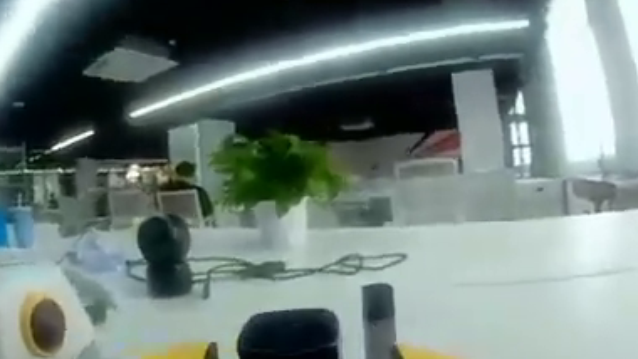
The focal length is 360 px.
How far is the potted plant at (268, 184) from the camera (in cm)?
92.3
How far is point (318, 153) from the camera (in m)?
0.902
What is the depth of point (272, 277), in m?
0.648
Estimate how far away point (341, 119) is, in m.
5.424
